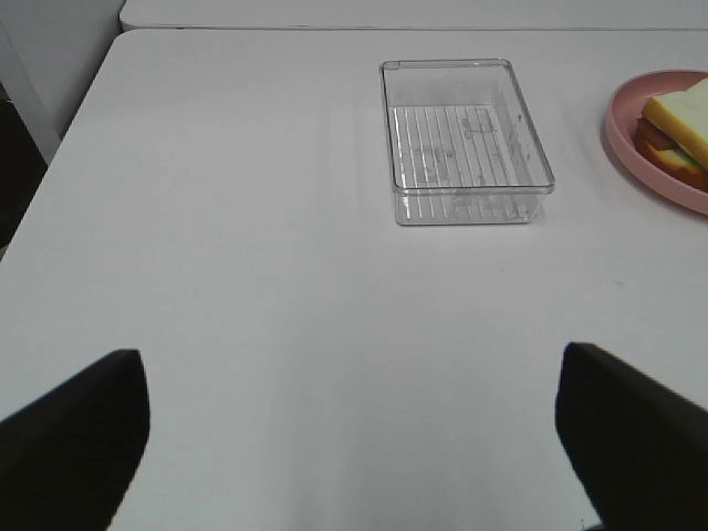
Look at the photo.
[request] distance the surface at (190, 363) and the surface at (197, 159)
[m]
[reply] 0.220 m.
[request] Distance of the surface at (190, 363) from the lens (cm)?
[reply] 39.0 cm.
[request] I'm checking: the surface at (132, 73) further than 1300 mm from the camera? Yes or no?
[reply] No.
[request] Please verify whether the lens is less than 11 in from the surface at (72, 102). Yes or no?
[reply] No.
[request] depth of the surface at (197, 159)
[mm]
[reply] 531 mm.
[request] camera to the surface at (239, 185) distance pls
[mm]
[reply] 509 mm.
